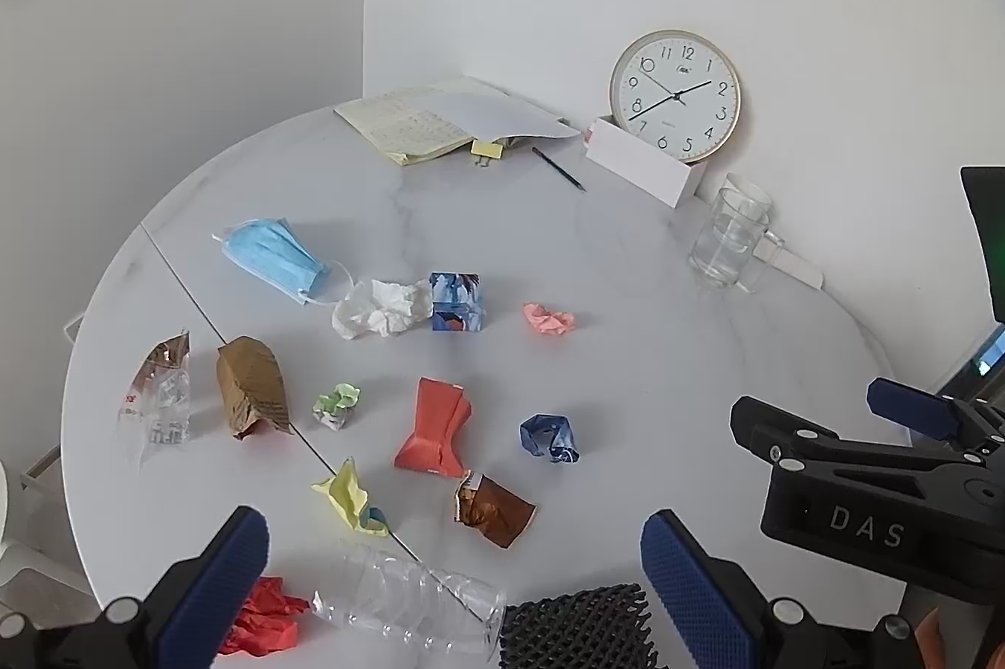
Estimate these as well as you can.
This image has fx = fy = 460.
Width of the white tissue greater than 0.05 metres? (yes/no) yes
which of the brown wrapper seen at (248, 372) and the white tissue does the camera see from farther away white tissue
I want to know how far the brown wrapper seen at (248, 372) is from the white tissue seen at (384, 308). Answer in meters. 0.151
